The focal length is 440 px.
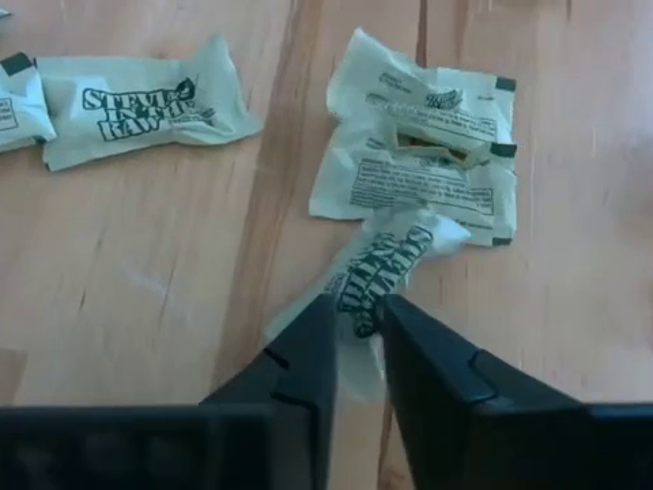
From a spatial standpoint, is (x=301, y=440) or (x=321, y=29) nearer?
(x=301, y=440)

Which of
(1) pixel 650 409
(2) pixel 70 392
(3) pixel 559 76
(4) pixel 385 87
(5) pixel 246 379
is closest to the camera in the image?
(1) pixel 650 409

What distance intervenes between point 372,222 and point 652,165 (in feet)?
0.33

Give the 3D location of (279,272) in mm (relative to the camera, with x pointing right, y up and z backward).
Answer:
(-12, -7, -117)

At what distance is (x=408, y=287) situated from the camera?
120mm

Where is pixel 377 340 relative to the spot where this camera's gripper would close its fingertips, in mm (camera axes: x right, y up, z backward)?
(2, -6, -2)

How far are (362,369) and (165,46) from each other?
110 mm

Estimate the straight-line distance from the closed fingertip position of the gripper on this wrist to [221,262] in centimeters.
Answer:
4.1

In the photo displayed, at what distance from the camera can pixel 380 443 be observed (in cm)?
10.8

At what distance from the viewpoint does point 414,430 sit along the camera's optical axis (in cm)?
8.6

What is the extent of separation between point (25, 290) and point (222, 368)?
0.05 m

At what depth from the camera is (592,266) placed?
0.13 metres

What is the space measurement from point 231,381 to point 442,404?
0.03m

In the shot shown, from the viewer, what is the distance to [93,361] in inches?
4.11

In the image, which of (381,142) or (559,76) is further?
(559,76)

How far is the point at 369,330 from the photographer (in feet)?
0.36

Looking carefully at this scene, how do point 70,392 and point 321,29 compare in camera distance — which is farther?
point 321,29

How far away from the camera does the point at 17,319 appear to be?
0.344 feet

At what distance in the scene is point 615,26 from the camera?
16.0 centimetres

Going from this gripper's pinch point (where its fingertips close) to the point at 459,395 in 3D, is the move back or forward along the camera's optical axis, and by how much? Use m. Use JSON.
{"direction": "back", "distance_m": 0.045}

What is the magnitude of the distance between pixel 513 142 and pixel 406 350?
8.5 cm

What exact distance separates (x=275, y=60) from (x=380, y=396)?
0.10 m

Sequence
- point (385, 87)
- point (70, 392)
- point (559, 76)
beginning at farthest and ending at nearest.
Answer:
point (559, 76)
point (385, 87)
point (70, 392)

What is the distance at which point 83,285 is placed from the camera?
0.11m

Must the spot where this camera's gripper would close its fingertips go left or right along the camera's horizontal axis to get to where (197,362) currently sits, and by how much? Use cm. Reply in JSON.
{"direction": "left", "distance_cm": 4.2}

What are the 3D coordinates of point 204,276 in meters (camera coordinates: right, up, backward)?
(-0.031, -0.008, -0.114)

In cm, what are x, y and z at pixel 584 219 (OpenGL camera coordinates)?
(7.9, 0.8, -13.4)
